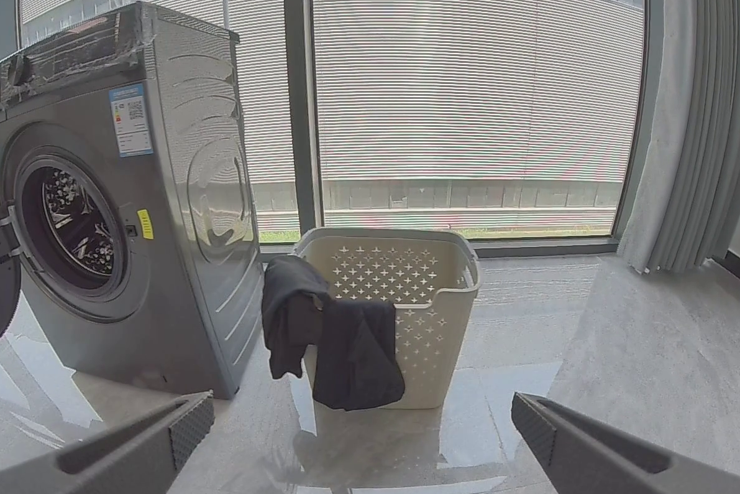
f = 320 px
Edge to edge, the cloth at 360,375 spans 5 inches.
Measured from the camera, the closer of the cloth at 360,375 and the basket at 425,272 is the cloth.
